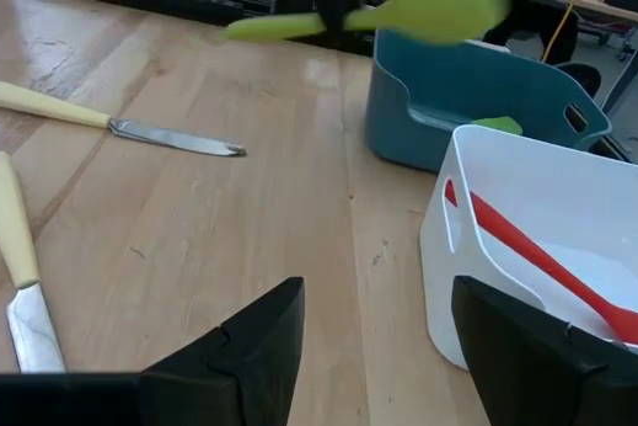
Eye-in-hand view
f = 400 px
1. From the fingertips, how far forward (along the gripper axis) is the red spoon at 558,273?
A) 4.5 centimetres B) 14.2 centimetres C) 8.0 centimetres D) 25.1 centimetres
B) 14.2 centimetres
2. State whether the red spoon at 558,273 appears left or right of the gripper.
A) right B) left
A) right
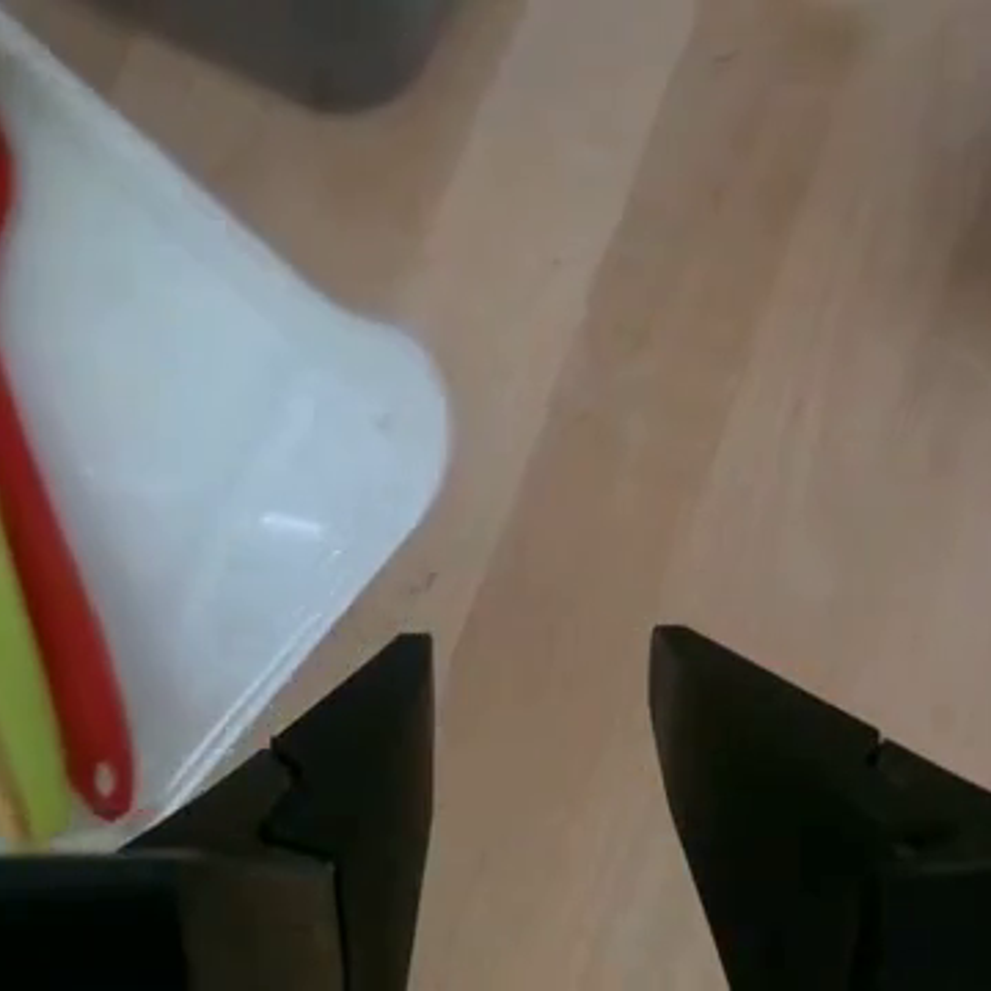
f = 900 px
3. From the fingertips, how far forward (along the gripper axis) is the red spoon at 20,494?
A) 5.2 centimetres B) 9.9 centimetres C) 2.7 centimetres D) 1.4 centimetres
B) 9.9 centimetres
4. State whether the red spoon at 20,494 appears left or right of the gripper.
A) right B) left
B) left
